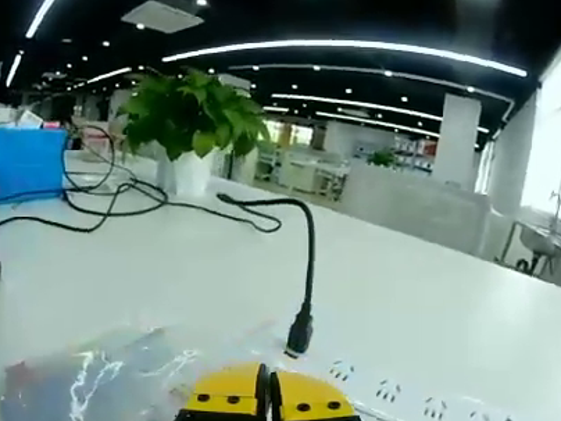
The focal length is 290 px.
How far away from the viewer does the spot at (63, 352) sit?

I'd say 15.7 cm.

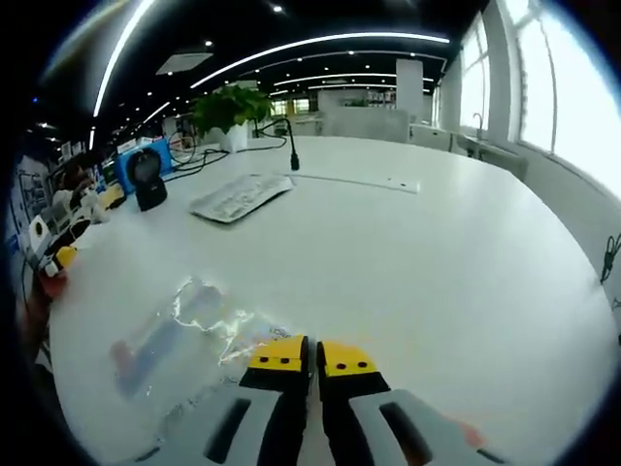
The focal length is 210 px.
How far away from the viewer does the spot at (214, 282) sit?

I'd say 17.1 cm.

